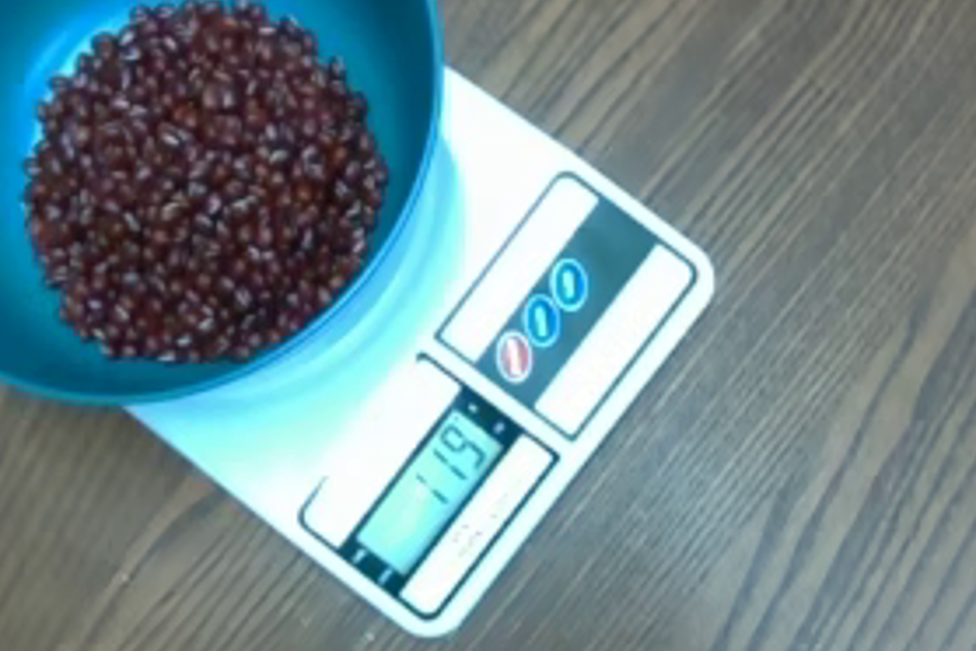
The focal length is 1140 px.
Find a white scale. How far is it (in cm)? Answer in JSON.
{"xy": [404, 442], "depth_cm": 36.4}
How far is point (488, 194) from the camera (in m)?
0.36
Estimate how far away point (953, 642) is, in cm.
35.3
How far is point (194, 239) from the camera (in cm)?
33.9
